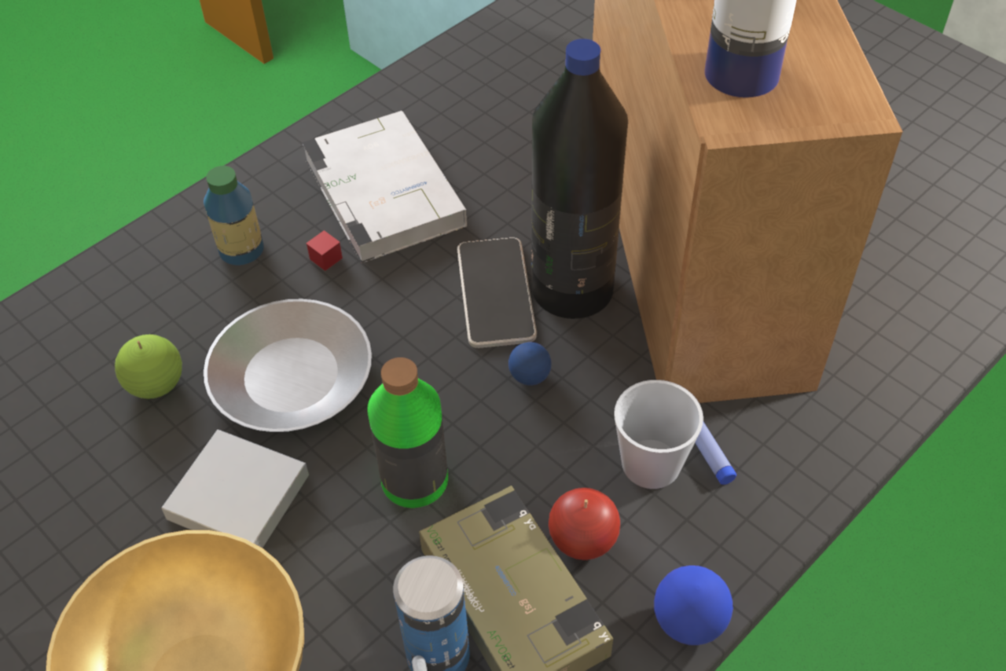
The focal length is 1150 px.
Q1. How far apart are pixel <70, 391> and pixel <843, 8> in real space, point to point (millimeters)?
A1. Around 1086 mm.

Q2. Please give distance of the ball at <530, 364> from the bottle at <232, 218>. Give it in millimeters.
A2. Around 356 mm.

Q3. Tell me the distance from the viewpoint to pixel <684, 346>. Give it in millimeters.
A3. Around 1062 mm.

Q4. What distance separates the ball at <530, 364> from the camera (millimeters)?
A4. Around 1122 mm.

